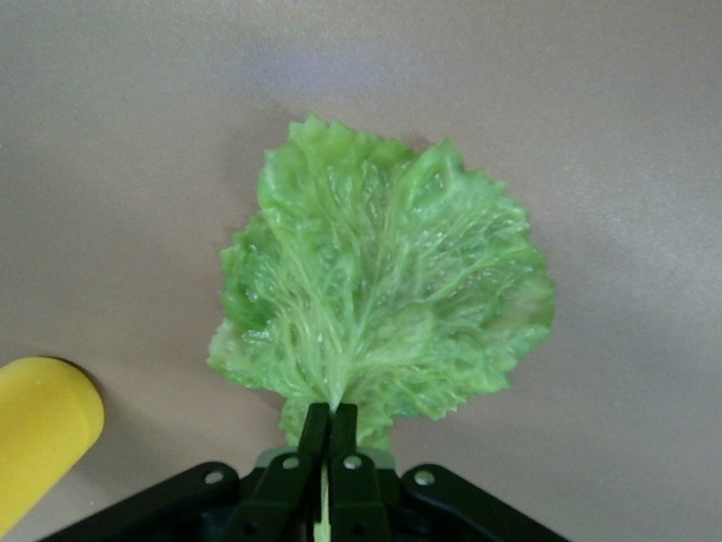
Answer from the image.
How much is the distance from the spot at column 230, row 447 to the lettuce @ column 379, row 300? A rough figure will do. The distance is about 10 centimetres.
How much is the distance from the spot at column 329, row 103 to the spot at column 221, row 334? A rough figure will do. The distance is about 9 centimetres.
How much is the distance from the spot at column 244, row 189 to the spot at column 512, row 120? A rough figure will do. The distance is about 10 centimetres.
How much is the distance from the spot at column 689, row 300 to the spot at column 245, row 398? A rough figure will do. The distance is about 18 centimetres.
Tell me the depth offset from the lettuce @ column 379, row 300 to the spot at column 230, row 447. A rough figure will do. Roughly 4 centimetres.
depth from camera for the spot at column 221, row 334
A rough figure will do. 16 centimetres.
